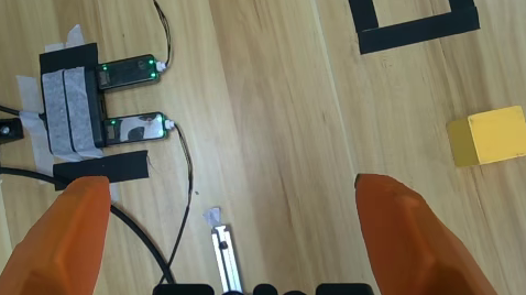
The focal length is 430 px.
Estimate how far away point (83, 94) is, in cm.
37.5
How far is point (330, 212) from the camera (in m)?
0.371
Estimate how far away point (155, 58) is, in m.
0.389
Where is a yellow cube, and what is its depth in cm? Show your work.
Location: (489, 137)
Opposite edges: (484, 112), (495, 161)
Apparent size = sqrt((495 - 484)^2 + (161 - 112)^2) = 50 px
True size: about 3.9 cm
Depth = focal length * true size / apparent size = 430 * 3.9 / 50 = 33.5 cm
